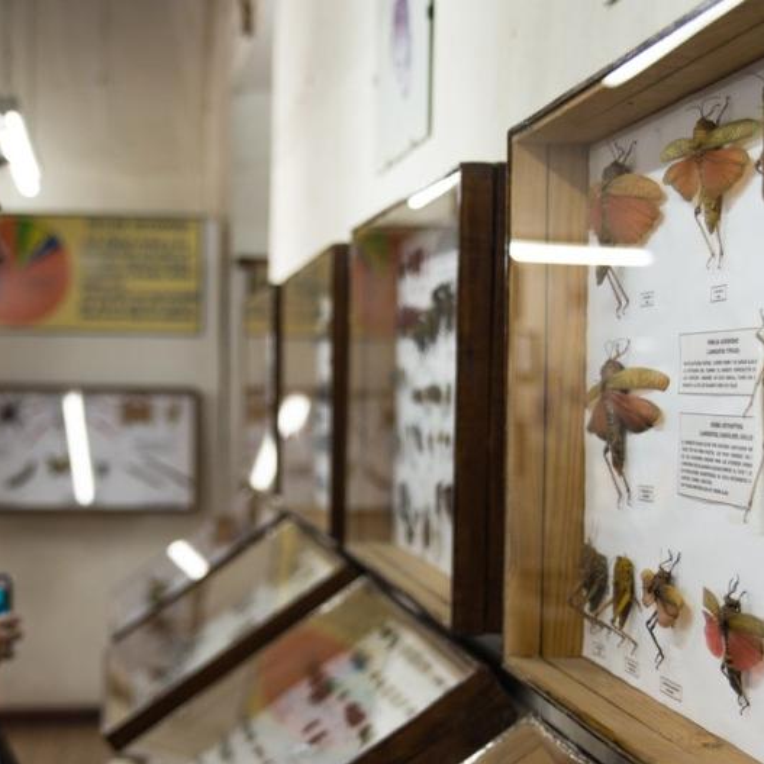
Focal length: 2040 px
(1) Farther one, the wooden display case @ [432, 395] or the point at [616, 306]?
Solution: the wooden display case @ [432, 395]
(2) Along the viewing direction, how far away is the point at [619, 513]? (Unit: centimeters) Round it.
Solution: 166 cm
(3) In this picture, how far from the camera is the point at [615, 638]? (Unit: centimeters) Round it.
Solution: 168 cm
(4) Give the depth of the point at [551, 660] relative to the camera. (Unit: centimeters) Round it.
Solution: 175 cm
